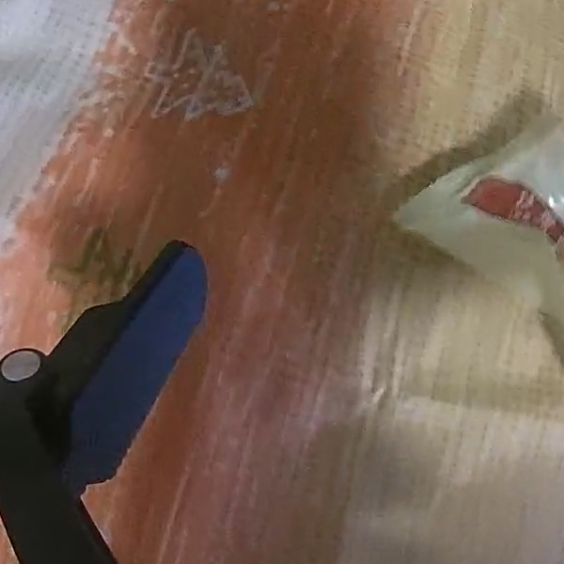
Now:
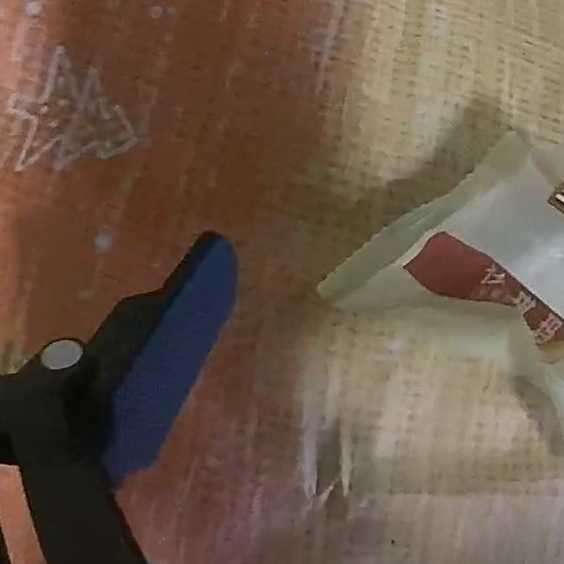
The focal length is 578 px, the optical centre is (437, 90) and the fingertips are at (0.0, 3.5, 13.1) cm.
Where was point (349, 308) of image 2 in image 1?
[413, 239]
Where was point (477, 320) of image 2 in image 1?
[516, 260]
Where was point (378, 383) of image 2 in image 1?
[431, 304]
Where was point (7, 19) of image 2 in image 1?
[149, 3]
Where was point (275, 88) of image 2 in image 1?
[366, 70]
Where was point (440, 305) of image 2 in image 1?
[486, 246]
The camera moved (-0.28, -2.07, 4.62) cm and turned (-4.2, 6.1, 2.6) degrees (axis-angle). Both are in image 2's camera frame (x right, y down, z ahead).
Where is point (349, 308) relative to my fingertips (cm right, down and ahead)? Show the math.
In image 1: (413, 239)
Lens distortion: too large to triangulate
Depth ≈ 13.5 cm
Right of the camera ≈ -2.2 cm
Down from the camera ≈ 5.4 cm
From the fingertips = (right, down, depth) - fingertips = (-2.2, 5.4, 13.5) - (0.0, 3.5, 13.1) = (-2.2, 1.9, 0.4) cm
Would closing now pinch that exact spot? no
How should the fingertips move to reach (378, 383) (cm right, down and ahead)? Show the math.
In image 1: (431, 304)
Lens distortion: too large to triangulate
Depth ≈ 14.0 cm
Right of the camera ≈ -1.6 cm
Down from the camera ≈ 7.9 cm
From the fingertips = (right, down, depth) - fingertips = (-1.6, 7.9, 14.0) - (0.0, 3.5, 13.1) = (-1.6, 4.4, 0.9) cm
Would closing now pinch that exact spot? no
